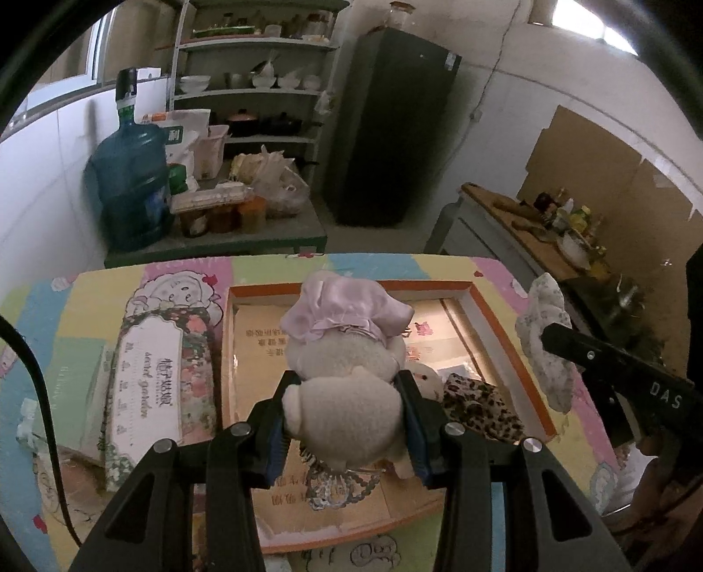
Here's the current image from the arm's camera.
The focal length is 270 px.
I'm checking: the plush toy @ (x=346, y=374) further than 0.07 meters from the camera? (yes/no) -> yes
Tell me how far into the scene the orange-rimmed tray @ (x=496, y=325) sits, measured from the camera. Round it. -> It's 0.29 meters away.
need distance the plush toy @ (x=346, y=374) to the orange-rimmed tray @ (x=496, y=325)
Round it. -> Roughly 0.26 meters.
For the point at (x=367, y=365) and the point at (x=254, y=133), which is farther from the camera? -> That would be the point at (x=254, y=133).
